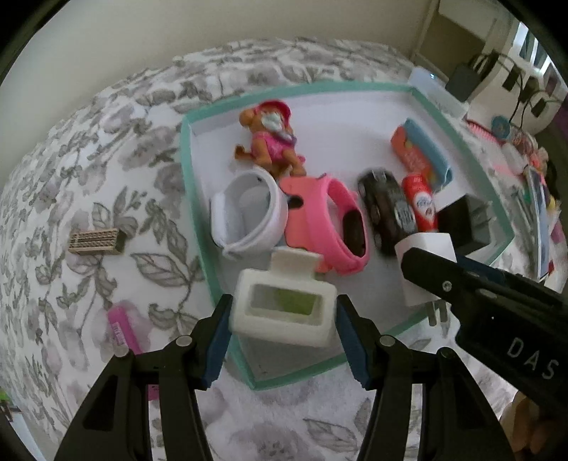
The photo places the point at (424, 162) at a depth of 15.2 centimeters.
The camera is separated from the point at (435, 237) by 11.1 centimeters.
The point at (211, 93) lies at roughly 21.8 centimeters from the camera.
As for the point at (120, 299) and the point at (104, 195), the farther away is the point at (104, 195).
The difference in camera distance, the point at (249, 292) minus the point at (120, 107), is -12.2 centimeters.
